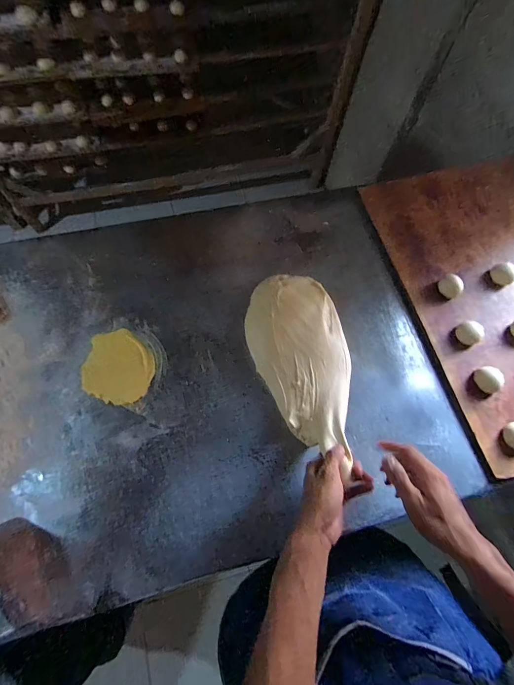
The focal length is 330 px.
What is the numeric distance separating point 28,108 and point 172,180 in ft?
1.85

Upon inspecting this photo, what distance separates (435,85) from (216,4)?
72.3cm

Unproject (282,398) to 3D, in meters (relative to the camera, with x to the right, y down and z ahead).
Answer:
(0.042, 0.091, 0.540)

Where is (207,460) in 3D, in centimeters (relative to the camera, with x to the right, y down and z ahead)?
(-7.7, 18.4, 52.3)

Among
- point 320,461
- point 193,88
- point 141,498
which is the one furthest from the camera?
point 193,88

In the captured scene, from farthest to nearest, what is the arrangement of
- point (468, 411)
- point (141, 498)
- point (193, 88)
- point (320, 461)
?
point (193, 88), point (468, 411), point (141, 498), point (320, 461)

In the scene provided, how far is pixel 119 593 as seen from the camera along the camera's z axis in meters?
0.46

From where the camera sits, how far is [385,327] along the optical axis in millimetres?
614

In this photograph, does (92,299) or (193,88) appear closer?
(92,299)

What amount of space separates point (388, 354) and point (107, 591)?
56.3cm

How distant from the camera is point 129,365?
0.56 meters

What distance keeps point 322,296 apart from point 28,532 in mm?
582

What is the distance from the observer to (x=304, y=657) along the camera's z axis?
0.36m

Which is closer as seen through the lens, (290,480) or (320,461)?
(320,461)

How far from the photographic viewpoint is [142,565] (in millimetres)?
470

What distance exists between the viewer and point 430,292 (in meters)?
0.62

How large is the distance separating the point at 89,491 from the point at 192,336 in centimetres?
28.2

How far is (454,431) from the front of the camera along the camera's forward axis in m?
0.56

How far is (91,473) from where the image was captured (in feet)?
1.66

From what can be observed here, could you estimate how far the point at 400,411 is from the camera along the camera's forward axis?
22.36 inches

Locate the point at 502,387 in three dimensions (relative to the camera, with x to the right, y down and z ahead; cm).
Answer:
(41.9, 7.7, 57.0)

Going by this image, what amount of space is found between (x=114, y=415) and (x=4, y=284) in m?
0.33

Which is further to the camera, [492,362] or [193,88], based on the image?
[193,88]
